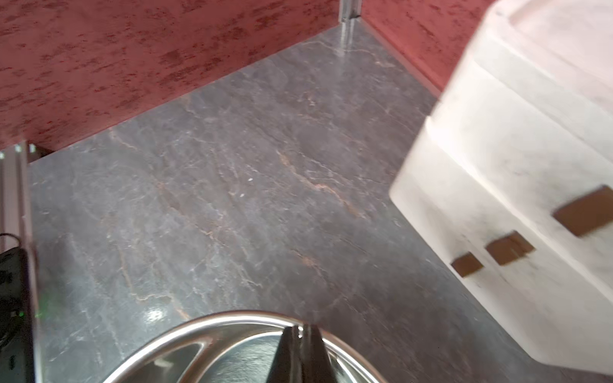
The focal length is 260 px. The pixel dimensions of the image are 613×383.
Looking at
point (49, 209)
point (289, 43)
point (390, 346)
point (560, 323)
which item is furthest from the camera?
point (289, 43)

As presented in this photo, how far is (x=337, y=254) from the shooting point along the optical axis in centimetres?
36.8

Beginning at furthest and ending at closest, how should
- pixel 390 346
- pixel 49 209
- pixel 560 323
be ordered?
pixel 49 209
pixel 390 346
pixel 560 323

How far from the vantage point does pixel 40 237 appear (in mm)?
386

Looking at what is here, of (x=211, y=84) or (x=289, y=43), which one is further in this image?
(x=289, y=43)

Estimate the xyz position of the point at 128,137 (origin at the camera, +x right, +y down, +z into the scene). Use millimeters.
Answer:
(-330, -93, 464)

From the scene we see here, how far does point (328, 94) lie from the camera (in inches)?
19.52

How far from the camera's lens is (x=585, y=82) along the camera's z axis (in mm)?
157

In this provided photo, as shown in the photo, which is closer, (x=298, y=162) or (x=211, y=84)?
(x=298, y=162)

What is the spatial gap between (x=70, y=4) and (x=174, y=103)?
183 mm

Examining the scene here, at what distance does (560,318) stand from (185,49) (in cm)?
65.4

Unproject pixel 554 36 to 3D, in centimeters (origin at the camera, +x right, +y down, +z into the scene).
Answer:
(17.6, -10.2, 18.9)

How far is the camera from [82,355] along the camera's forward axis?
0.319 m

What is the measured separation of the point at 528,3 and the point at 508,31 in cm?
3.2

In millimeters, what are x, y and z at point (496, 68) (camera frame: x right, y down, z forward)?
(135, -81, 188)

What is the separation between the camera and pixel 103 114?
508mm

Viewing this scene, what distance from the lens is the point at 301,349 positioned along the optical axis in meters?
0.080

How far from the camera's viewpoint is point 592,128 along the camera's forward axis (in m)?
0.160

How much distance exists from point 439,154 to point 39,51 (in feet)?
1.936

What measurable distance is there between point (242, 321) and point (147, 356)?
6.9cm

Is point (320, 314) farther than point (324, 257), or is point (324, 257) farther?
point (324, 257)

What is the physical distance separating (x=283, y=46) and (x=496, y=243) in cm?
56.9

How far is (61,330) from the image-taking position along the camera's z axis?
1.086ft
